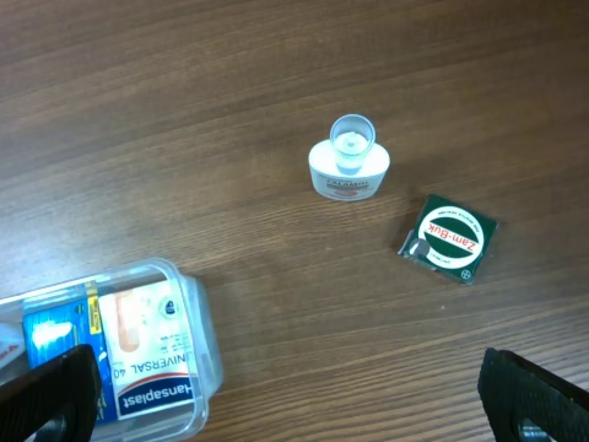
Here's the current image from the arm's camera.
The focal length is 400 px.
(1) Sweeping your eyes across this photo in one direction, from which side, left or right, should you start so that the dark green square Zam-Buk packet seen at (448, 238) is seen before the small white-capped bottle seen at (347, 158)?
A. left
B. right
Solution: B
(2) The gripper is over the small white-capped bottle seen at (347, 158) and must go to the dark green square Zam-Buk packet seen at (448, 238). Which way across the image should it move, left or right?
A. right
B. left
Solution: A
